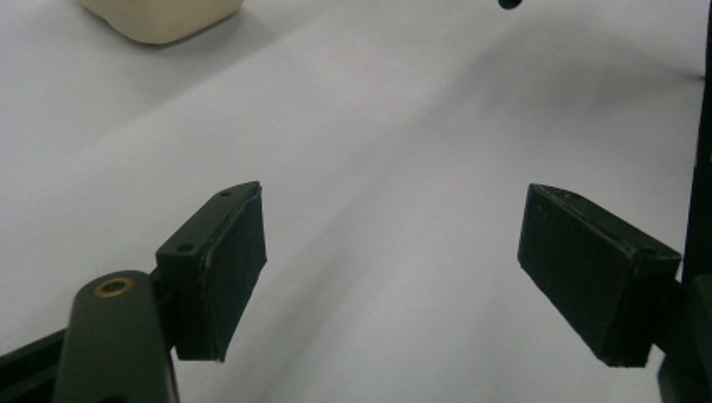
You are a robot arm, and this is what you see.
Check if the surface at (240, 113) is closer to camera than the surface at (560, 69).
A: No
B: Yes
B

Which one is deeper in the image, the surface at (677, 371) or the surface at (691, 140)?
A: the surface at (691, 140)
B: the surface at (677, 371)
A

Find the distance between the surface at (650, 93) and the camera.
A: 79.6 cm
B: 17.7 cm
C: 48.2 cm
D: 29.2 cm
D

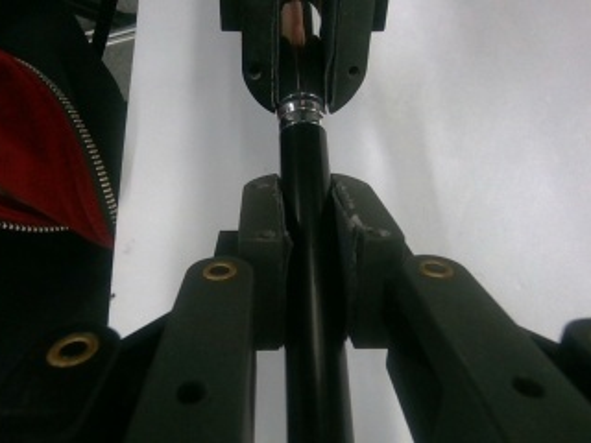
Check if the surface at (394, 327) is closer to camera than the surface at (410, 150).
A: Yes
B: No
A

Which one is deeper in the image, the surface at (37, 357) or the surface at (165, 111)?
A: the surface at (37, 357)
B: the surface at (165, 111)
B

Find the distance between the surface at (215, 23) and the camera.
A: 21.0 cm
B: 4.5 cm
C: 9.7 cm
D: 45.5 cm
A

